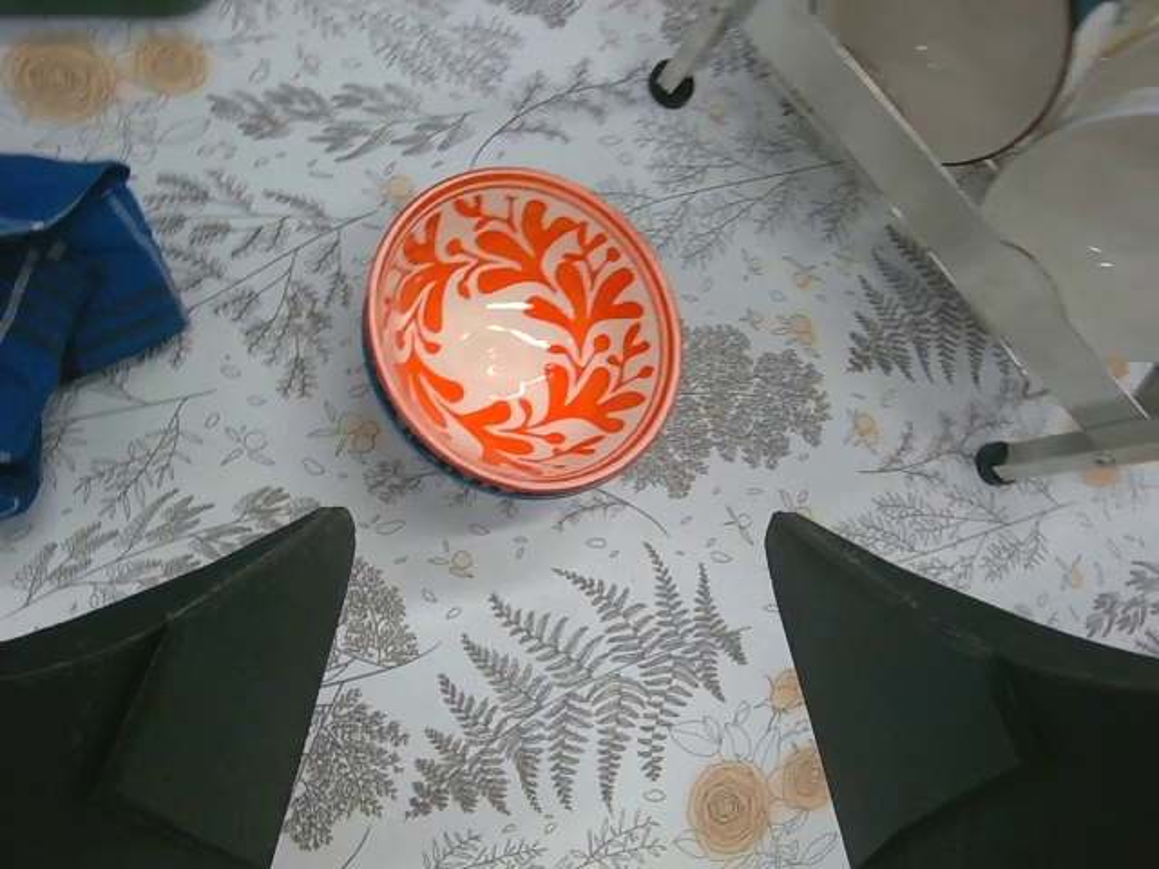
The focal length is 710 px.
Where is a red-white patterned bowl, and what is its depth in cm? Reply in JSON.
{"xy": [526, 324], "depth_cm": 28.7}
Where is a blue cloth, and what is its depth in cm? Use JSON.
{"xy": [91, 303], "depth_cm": 25.2}
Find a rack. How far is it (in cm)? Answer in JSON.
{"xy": [1000, 281], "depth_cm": 31.0}
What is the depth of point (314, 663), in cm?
12.9
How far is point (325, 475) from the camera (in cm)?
28.3
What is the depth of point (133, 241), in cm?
25.2
